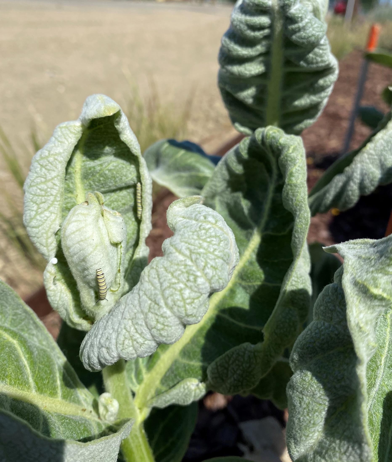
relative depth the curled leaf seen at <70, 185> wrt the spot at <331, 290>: 3.7 centimeters
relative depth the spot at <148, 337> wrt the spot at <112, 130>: -3.5 centimeters
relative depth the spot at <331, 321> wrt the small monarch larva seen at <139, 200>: -4.7 centimeters
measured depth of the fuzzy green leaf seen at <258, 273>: 27.3 centimeters
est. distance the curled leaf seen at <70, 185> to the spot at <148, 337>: 7.2 centimeters
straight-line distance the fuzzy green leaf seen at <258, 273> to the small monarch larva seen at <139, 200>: 6.1 centimeters
